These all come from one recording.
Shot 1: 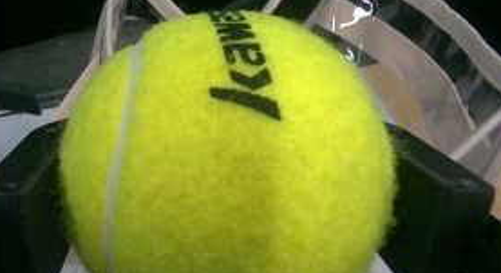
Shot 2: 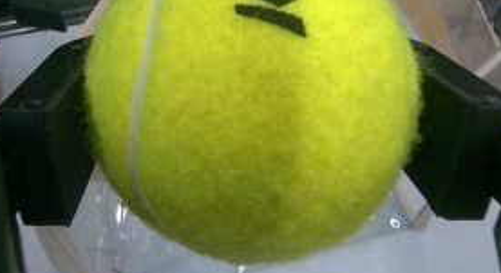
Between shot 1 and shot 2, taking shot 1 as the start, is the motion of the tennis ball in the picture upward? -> yes
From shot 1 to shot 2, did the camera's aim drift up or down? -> down
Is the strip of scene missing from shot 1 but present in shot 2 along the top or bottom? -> bottom
